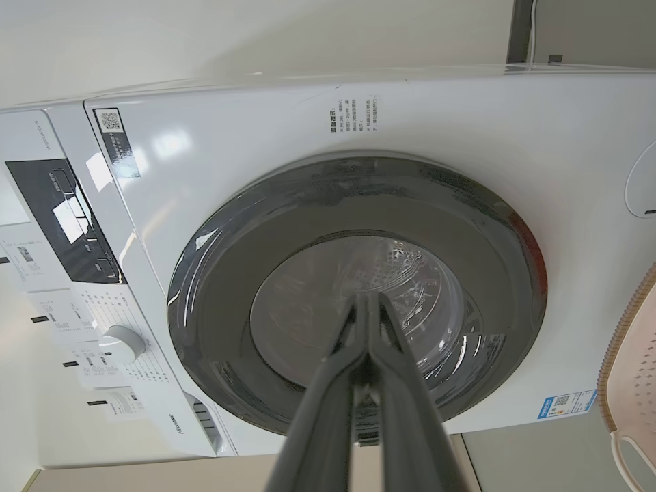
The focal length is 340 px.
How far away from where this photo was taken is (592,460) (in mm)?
648

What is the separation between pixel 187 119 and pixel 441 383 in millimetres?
516

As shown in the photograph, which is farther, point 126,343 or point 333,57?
point 333,57

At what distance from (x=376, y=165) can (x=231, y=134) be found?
0.535 feet

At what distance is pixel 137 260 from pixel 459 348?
1.569 ft

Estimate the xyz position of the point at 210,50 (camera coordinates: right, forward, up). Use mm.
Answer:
(-280, 872, 470)

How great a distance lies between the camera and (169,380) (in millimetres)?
578

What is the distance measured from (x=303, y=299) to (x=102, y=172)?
0.290 metres

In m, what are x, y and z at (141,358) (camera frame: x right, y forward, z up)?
(-0.300, 0.559, -0.182)

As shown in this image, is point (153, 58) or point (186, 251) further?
point (153, 58)

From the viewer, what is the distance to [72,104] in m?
0.383

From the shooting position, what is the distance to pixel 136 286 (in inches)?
19.23

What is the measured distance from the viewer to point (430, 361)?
1.727ft

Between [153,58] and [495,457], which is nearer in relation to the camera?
[153,58]

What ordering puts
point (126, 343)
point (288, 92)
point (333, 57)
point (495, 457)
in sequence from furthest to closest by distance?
point (495, 457), point (333, 57), point (126, 343), point (288, 92)

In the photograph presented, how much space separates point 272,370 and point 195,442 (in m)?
0.294

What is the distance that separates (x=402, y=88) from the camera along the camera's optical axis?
1.209ft

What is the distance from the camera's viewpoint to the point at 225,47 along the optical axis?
86.9 cm

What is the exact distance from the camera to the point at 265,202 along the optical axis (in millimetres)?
376

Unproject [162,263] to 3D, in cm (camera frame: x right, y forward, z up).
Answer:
(-21.7, 46.7, -2.4)

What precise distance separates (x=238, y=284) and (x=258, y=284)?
24 millimetres

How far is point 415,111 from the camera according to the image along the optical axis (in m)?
0.377

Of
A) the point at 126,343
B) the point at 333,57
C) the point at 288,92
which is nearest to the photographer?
the point at 288,92
